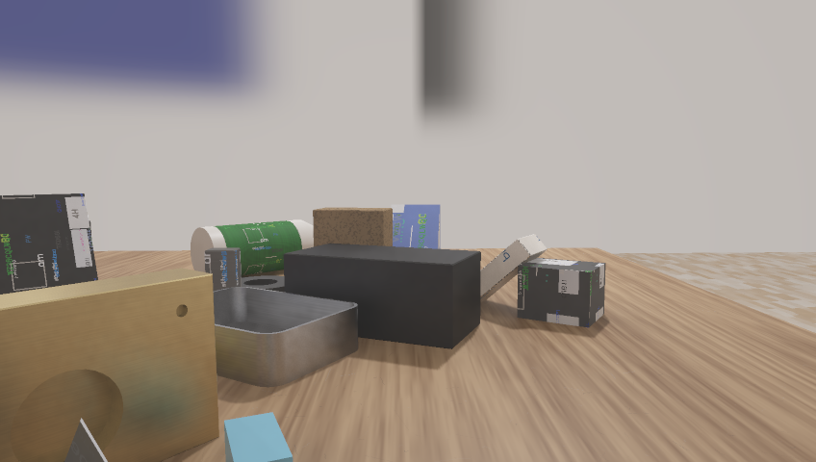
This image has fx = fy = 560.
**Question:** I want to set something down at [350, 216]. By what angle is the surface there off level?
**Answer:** 89°

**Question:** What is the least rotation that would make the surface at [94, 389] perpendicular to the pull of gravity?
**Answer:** 90°

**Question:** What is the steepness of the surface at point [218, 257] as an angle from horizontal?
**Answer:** 90°

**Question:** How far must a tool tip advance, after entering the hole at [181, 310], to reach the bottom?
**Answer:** 3 millimeters

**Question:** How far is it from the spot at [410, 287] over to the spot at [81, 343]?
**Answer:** 226 millimeters

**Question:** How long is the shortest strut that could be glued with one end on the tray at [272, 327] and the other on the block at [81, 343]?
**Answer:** 51 millimeters

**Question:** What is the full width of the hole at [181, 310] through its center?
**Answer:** 6 millimeters

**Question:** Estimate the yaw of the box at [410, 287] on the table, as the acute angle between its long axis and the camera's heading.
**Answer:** 67°

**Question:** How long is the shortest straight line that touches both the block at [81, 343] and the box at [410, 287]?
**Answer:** 159 millimeters

